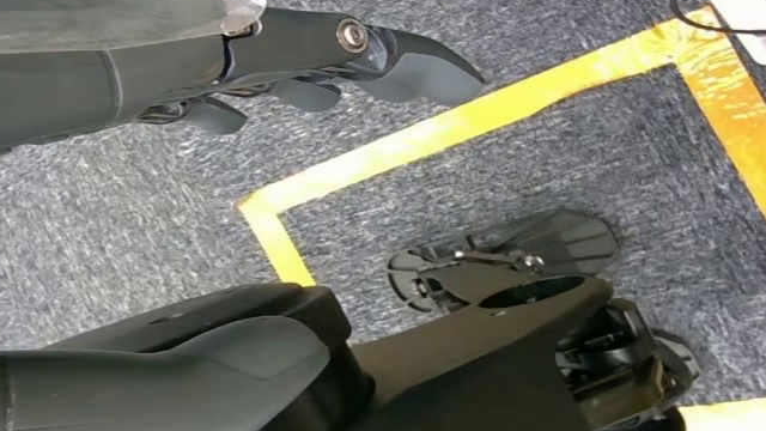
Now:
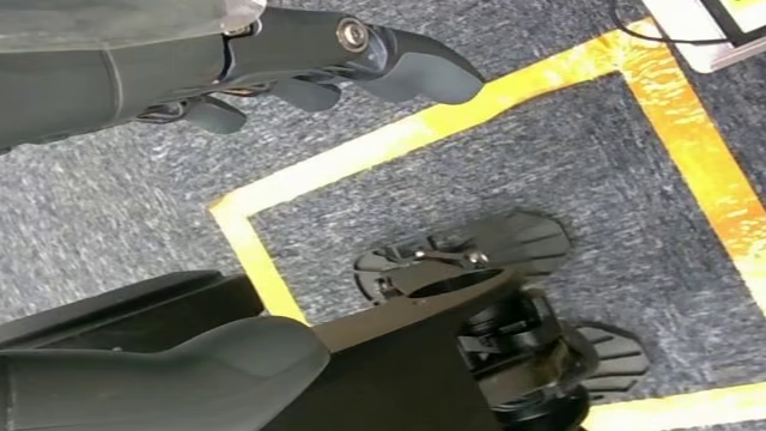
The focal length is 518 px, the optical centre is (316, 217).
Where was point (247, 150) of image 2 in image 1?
[277, 145]
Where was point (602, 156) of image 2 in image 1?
[653, 153]
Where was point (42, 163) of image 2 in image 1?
[67, 158]
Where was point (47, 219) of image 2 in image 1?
[72, 215]
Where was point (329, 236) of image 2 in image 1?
[362, 234]
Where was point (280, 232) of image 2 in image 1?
[311, 230]
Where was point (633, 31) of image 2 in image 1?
[692, 20]
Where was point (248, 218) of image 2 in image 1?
[278, 215]
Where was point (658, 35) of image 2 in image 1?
[718, 25]
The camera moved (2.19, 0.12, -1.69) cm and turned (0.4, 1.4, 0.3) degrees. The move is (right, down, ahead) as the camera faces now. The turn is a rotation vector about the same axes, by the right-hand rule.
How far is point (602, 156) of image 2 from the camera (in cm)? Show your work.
In image 1: (653, 153)
Lens distortion: small
Without the rotation = (653, 153) rotated by (-0.4, -1.4, -0.3) degrees = (635, 156)
Disparity in x = 635 − 602 = 33 px
Pixels from centre = 635 − 316 = 319 px
Depth = (focal length × move right − pixels from centre × move ahead) / disparity = (518 × 2.19 − 319 × (-1.69)) / 33 = (1134.42 − (-539.11)) / 33 = 1673.53 / 33 = 50.7 cm
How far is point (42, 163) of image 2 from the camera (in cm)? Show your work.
In image 1: (67, 158)
Lens distortion: small
Without the rotation = (67, 158) rotated by (-0.4, -1.4, -0.3) degrees = (51, 162)
Disparity in x = 51 − 42 = 9 px, too small to triangulate
Estimated depth ≈ 65.8 cm
